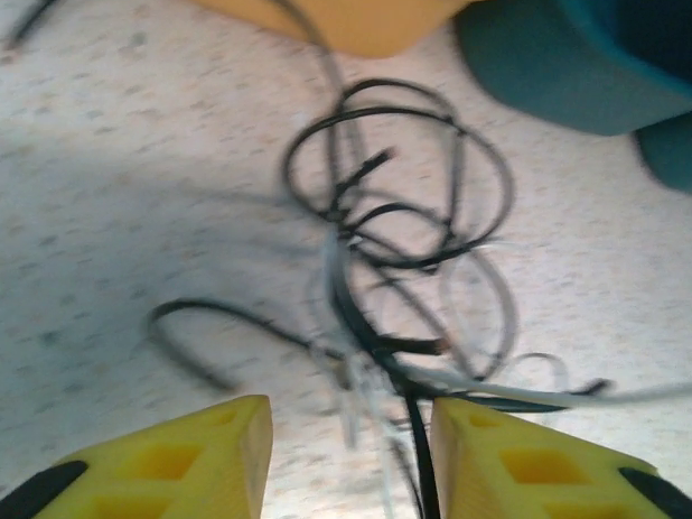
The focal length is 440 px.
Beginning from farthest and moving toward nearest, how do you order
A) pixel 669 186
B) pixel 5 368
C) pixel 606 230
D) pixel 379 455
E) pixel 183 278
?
pixel 669 186, pixel 606 230, pixel 379 455, pixel 183 278, pixel 5 368

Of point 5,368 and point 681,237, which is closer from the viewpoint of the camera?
point 5,368

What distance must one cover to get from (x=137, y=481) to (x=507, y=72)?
0.223 meters

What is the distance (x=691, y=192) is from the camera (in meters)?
0.303

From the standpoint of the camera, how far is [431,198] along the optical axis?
204mm

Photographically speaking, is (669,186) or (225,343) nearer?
(225,343)

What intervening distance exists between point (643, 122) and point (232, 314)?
24.3 cm

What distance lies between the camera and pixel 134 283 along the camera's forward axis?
13.8 centimetres

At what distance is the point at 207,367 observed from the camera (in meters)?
0.143

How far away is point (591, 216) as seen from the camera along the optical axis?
0.861 feet

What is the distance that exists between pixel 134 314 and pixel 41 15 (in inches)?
3.97

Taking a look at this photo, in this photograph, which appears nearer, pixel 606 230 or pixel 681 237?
pixel 606 230

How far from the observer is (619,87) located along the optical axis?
199mm

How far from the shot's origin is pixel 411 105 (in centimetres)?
20.8

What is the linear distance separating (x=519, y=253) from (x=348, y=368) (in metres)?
0.115

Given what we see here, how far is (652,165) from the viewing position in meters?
0.298

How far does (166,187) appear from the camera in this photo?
148mm

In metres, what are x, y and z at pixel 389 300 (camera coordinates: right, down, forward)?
(0.018, 0.017, 0.182)

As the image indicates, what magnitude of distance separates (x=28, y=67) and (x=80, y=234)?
5.5cm

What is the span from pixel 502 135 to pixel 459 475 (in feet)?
0.673

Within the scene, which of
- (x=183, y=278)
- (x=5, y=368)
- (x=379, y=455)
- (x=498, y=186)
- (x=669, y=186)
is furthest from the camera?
(x=669, y=186)

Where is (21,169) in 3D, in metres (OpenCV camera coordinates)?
(-0.097, -0.027, 0.129)

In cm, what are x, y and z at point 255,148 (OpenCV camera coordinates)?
(-3.4, -4.2, 16.6)
